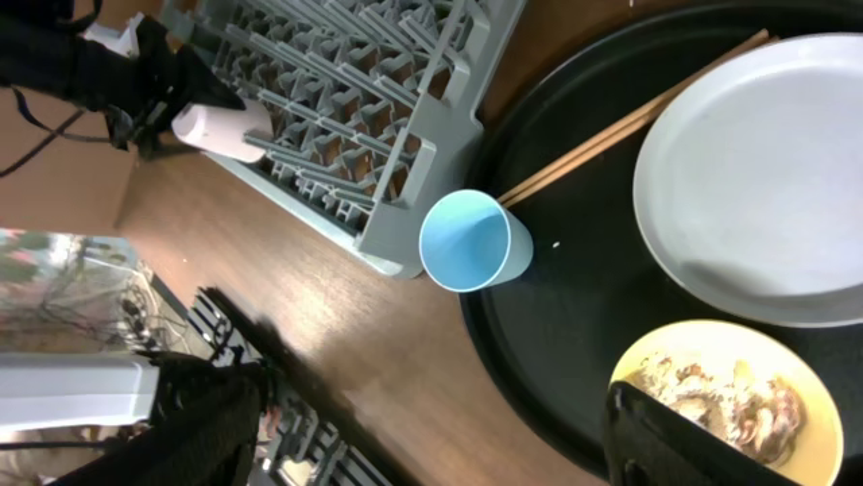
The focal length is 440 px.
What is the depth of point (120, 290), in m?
2.077
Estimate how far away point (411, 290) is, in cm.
46.1
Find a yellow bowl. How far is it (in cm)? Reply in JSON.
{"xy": [718, 339], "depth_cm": 29.0}
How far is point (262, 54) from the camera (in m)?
0.605
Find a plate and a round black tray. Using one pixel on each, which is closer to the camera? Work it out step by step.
Plate: pixel (747, 193), depth ~ 31.1 cm
Round black tray: pixel (556, 323), depth ~ 37.5 cm
Comparison: 31.1 < 37.5
Answer: plate
